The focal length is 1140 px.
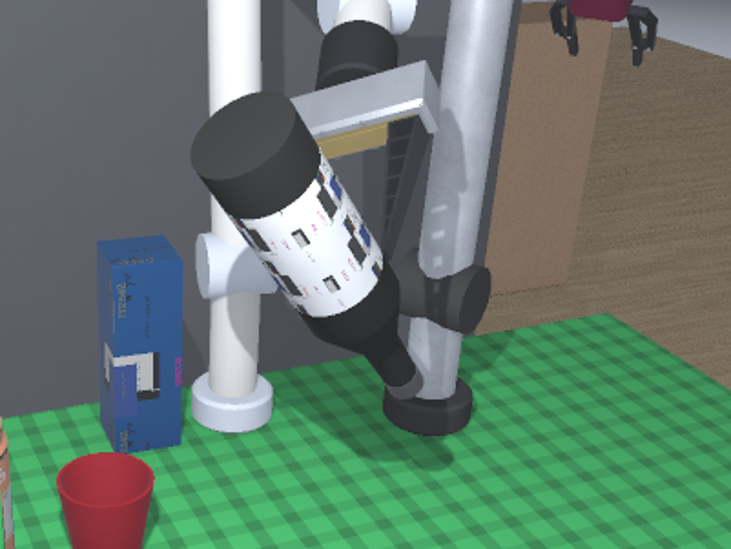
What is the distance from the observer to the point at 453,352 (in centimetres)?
119.3

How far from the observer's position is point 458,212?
1.127m

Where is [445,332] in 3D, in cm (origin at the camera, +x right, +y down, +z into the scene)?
(8.1, 5.9, 117.7)

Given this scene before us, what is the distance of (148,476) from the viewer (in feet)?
3.161

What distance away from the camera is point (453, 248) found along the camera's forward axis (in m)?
1.141

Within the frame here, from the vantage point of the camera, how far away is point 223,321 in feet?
3.745

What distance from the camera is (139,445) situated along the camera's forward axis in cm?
112.4

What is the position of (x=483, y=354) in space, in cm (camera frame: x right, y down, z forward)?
(14.0, 9.6, 138.9)

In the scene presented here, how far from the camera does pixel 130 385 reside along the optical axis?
1.092 metres

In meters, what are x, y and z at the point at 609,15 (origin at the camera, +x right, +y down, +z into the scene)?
(0.264, -0.282, 1.311)

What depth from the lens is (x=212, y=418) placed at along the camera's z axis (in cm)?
116.7

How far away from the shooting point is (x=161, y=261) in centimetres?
105.5

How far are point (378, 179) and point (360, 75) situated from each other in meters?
0.682
